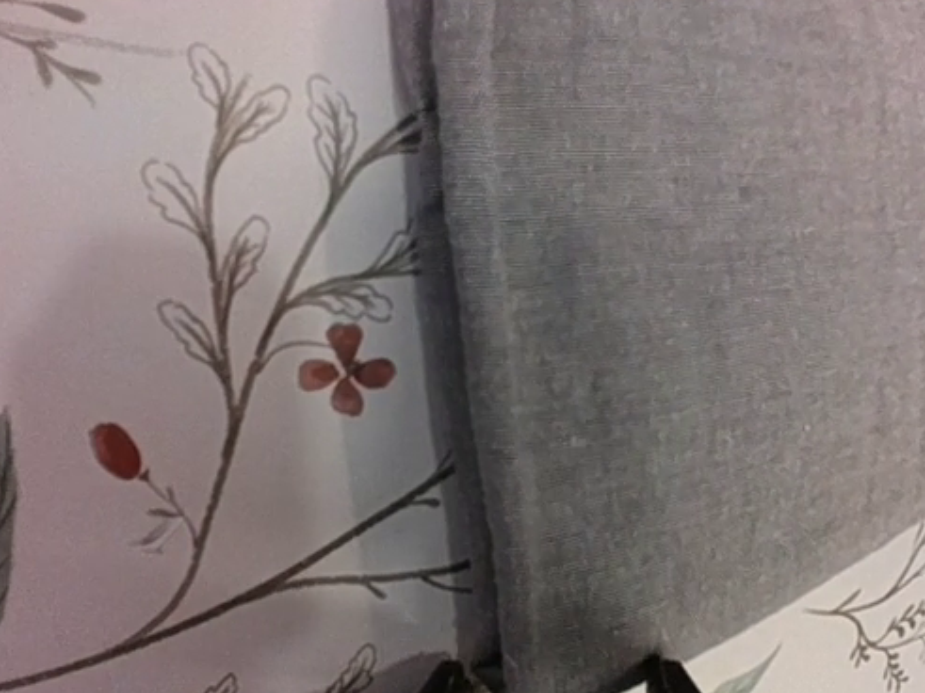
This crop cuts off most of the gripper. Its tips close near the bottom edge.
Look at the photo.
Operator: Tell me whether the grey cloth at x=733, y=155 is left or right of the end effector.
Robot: Right.
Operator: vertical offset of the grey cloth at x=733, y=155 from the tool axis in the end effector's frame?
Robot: Up by 75 mm.
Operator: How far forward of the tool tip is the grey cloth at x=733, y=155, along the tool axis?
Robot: 40 mm.
